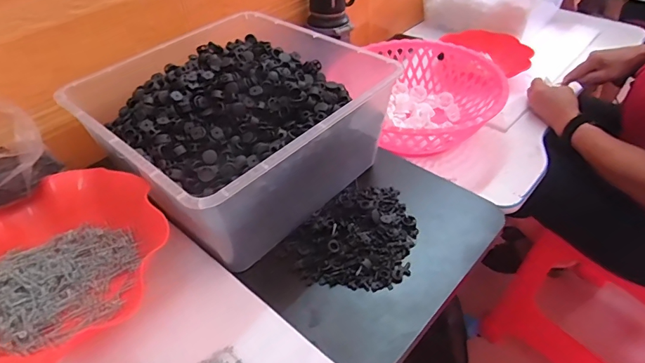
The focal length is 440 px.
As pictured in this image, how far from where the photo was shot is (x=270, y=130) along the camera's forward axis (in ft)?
1.641

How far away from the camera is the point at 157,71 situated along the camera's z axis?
583 mm

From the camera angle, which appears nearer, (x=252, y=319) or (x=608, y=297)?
(x=252, y=319)

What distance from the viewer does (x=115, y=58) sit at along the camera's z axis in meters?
0.604

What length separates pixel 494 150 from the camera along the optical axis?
29.17 inches

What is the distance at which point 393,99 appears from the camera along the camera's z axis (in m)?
0.826

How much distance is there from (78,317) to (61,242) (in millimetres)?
100

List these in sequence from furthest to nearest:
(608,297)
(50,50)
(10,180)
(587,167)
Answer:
1. (608,297)
2. (587,167)
3. (50,50)
4. (10,180)

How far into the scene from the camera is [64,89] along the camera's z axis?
0.510m

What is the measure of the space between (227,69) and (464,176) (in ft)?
1.329

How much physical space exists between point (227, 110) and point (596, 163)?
1.848 feet

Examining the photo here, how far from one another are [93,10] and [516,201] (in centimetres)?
64.7

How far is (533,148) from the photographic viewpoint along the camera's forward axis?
0.732m

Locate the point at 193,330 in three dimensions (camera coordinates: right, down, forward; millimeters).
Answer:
(-121, 140, 422)

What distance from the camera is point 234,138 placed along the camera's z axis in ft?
1.707

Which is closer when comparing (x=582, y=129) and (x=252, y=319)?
(x=252, y=319)

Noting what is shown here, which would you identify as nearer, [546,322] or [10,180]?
[10,180]

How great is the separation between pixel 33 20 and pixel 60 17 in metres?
0.030

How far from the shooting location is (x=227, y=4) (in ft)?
2.280

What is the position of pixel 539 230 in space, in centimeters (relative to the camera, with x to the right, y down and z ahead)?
(49.0, 11.0, 97.5)

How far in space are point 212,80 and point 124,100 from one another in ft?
0.394

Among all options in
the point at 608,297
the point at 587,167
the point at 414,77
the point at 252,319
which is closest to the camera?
the point at 252,319

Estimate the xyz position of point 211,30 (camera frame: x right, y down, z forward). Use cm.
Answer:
(-15.9, -21.8, 62.9)
